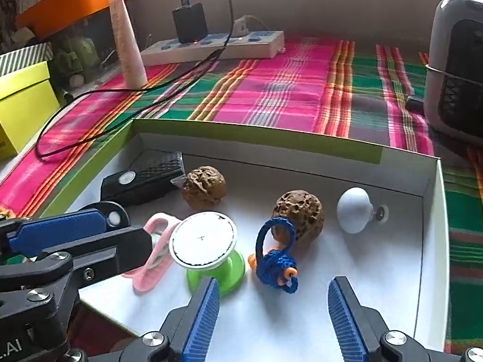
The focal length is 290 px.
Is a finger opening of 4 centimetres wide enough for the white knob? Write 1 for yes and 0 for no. 1
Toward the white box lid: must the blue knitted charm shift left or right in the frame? right
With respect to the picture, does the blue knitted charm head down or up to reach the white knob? up
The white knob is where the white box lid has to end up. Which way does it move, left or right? left
